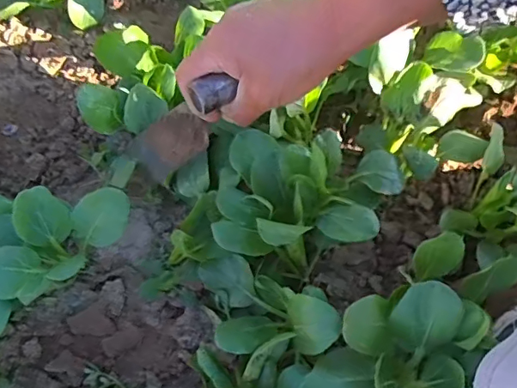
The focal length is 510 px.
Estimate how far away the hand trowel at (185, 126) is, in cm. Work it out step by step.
Edges: (145, 169), (235, 78)
Real size ≈ 11.5 cm
Size in pixels = √((235 - 145)² + (169 - 78)²) = 128 px
Depth = focal length · real size / size in pixels = 510 · 11.5 / 128 = 45.8 cm
